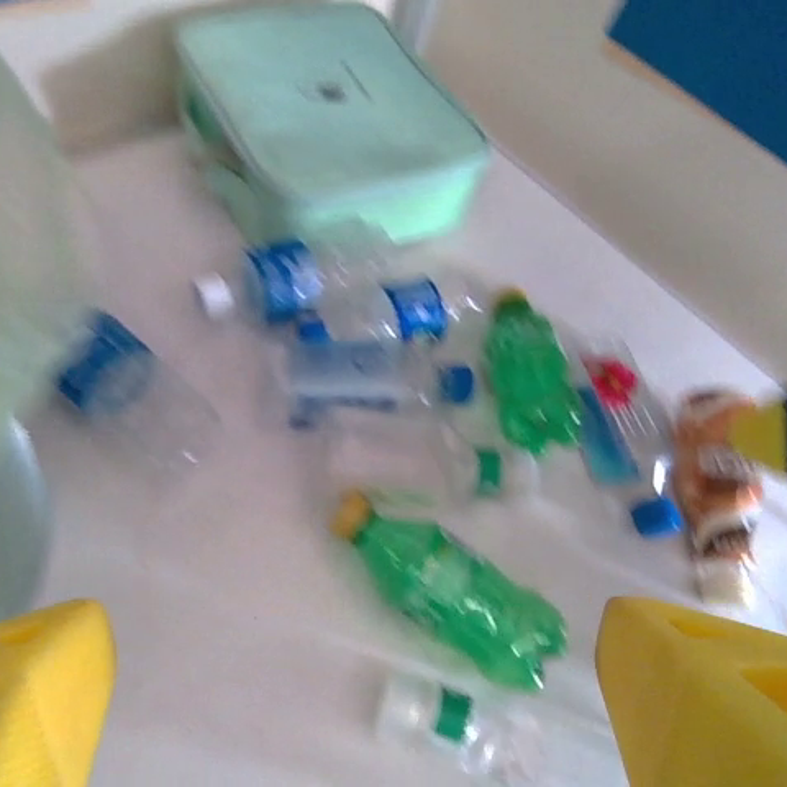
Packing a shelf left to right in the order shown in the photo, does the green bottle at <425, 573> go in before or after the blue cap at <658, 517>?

before

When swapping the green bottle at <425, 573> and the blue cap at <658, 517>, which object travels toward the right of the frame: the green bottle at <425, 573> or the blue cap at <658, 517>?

the green bottle

